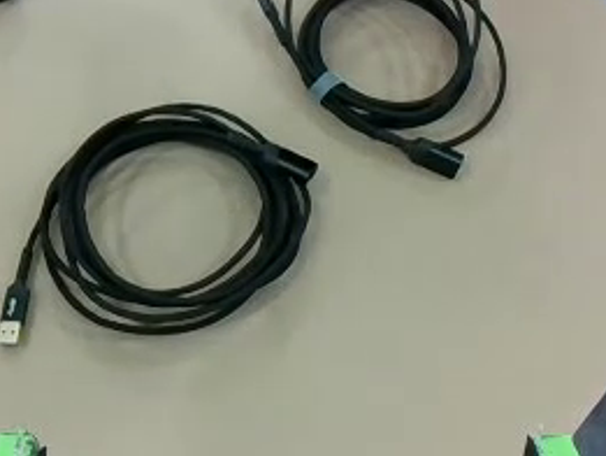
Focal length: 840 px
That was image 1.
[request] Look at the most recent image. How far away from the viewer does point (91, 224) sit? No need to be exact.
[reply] 48 centimetres
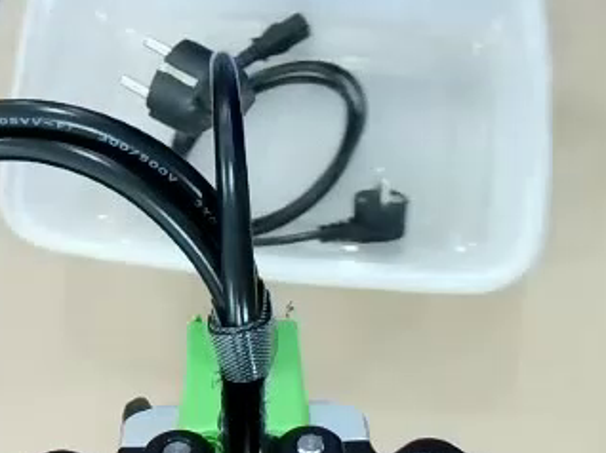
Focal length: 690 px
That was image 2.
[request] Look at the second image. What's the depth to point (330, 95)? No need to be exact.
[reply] 50 centimetres
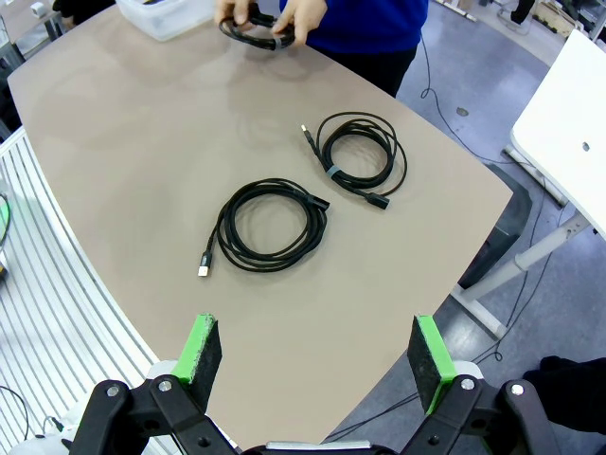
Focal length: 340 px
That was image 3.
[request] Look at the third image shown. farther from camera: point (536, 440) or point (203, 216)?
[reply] point (203, 216)
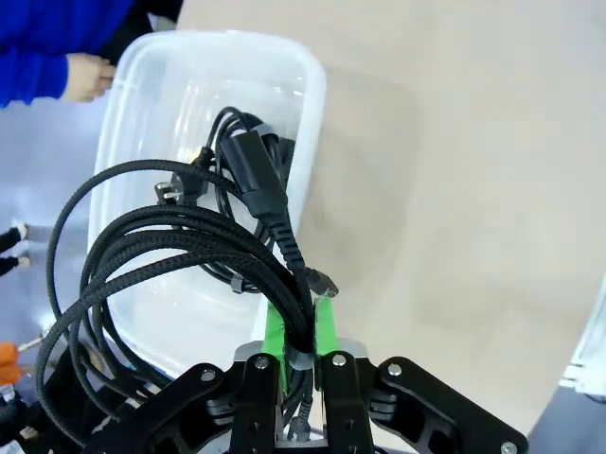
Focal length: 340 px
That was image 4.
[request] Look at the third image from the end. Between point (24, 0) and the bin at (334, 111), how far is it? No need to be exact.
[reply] 30 centimetres
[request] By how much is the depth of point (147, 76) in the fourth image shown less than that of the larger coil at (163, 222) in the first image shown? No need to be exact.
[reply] 18 centimetres
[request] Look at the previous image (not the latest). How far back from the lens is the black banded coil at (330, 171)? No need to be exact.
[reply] 51 centimetres
